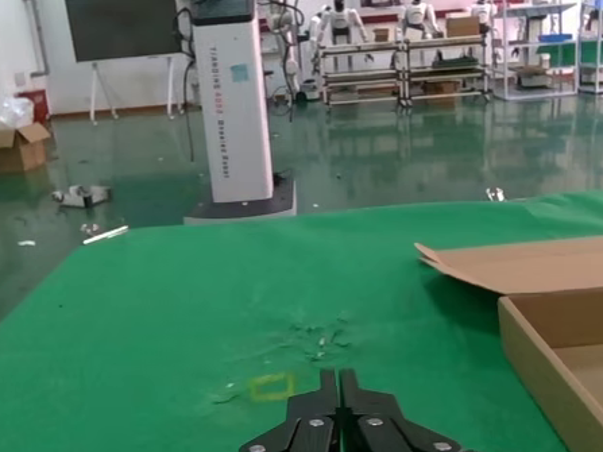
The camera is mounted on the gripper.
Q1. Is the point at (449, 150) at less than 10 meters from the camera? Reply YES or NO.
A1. YES

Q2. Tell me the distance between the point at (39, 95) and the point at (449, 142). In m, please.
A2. 5.17 meters

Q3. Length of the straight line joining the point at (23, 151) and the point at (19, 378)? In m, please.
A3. 5.08 meters

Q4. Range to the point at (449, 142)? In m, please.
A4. 4.41 meters

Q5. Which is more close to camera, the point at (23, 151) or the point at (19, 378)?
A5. The point at (19, 378)

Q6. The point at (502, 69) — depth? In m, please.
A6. 5.91 meters

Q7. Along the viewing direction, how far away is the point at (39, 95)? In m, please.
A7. 6.60 meters

